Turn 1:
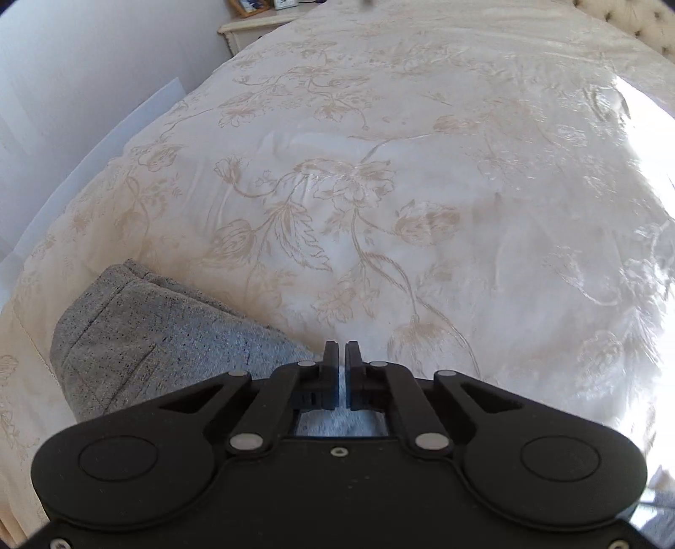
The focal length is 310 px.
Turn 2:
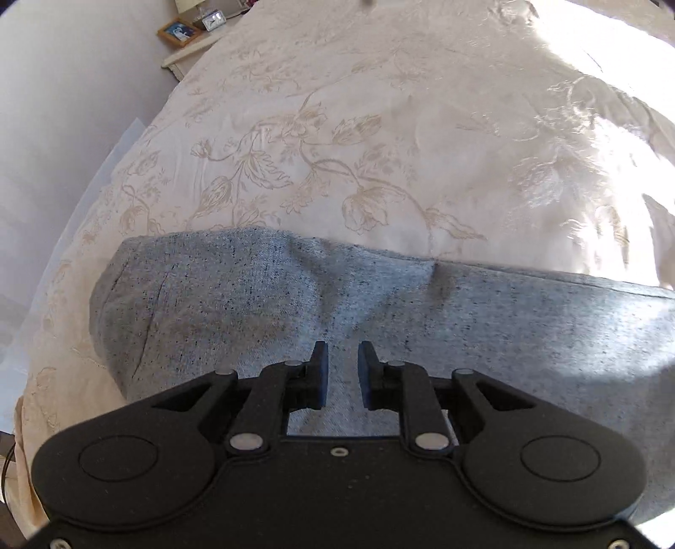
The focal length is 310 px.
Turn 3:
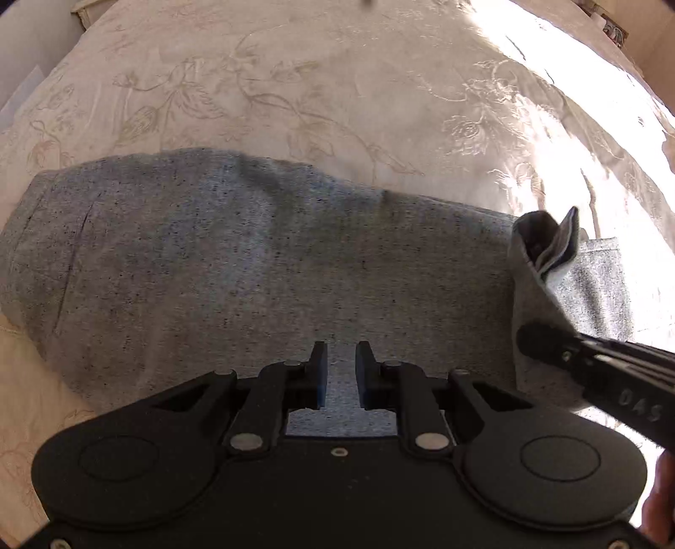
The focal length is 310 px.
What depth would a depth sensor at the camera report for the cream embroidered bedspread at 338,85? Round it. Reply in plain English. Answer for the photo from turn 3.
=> 28 centimeters.
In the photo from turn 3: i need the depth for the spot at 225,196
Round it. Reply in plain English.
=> The depth is 21 centimeters.
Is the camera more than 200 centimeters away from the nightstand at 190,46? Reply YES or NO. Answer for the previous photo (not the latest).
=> NO
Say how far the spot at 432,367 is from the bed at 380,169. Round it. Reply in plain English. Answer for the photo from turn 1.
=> My estimate is 20 centimeters.
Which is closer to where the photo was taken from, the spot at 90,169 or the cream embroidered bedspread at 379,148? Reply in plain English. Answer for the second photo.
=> I'd say the cream embroidered bedspread at 379,148.
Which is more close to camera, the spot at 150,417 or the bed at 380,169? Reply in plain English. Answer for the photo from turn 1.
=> That would be the spot at 150,417.
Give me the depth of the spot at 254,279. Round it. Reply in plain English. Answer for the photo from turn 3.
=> 20 centimeters or so.
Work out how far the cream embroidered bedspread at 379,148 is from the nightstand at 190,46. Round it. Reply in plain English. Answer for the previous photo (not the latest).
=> About 144 centimeters apart.
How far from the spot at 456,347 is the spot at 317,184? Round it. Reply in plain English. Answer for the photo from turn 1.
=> Looks like 19 centimeters.
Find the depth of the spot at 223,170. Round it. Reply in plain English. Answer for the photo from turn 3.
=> Somewhere near 21 centimeters.
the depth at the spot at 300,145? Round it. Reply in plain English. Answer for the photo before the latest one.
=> Roughly 31 centimeters.
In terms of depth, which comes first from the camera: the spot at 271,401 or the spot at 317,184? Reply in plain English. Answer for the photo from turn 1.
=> That's the spot at 271,401.
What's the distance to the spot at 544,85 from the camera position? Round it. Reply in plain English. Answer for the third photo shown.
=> It's roughly 35 centimeters from the lens.
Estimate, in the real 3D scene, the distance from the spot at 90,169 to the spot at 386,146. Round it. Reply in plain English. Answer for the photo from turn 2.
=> Around 126 centimeters, point to point.
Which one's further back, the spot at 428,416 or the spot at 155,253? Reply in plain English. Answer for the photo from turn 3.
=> Probably the spot at 155,253.
